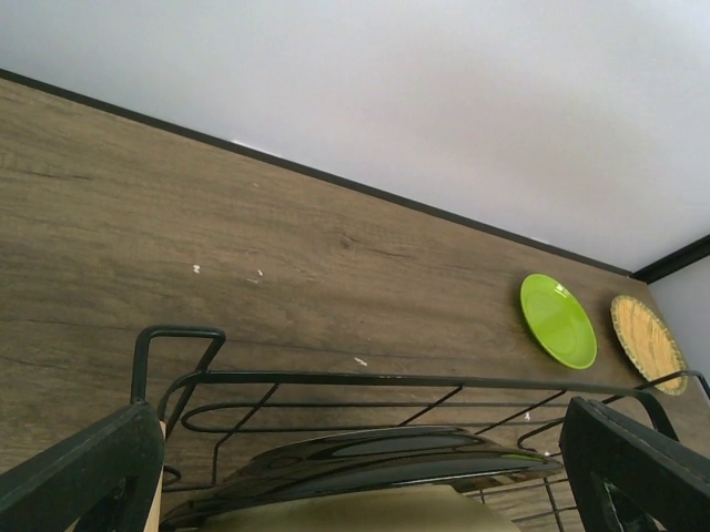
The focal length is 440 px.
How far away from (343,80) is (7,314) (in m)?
0.377

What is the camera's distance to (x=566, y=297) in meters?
0.678

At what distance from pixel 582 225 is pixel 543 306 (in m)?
0.224

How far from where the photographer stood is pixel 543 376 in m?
0.577

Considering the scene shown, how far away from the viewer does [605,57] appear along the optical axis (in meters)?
0.494

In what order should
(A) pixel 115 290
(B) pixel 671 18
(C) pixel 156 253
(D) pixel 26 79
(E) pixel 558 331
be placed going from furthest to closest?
(E) pixel 558 331 > (B) pixel 671 18 > (D) pixel 26 79 > (C) pixel 156 253 > (A) pixel 115 290

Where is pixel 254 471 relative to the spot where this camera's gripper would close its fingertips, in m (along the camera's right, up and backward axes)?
(-0.050, -0.060, -0.106)

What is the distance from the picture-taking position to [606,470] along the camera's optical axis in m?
0.079

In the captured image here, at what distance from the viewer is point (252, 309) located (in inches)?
16.08

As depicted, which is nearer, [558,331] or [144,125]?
[144,125]

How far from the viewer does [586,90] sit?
53.0 cm

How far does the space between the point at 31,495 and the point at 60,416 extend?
11.41 inches

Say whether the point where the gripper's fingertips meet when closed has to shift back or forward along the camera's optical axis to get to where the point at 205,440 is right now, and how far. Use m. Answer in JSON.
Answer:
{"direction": "forward", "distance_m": 0.235}

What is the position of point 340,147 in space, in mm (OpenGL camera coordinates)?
(-25, 157, -559)

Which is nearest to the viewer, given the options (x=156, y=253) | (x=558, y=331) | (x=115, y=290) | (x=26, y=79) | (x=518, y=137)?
(x=115, y=290)

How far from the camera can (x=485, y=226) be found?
728 millimetres

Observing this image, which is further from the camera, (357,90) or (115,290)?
(357,90)

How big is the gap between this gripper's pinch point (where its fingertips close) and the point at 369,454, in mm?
101

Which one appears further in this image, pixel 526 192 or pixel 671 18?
pixel 526 192

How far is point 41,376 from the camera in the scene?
0.298 metres

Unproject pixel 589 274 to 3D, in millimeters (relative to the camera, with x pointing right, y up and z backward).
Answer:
(424, -8, -796)

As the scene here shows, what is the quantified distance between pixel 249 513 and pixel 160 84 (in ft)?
1.438

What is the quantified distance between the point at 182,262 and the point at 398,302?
242 millimetres

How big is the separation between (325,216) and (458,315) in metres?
0.208

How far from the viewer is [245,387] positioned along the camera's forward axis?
0.368m

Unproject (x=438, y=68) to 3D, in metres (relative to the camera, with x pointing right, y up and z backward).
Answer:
(0.088, 0.224, -0.479)

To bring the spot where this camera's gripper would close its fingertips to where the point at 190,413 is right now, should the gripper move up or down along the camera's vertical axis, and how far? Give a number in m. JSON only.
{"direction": "down", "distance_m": 0.073}
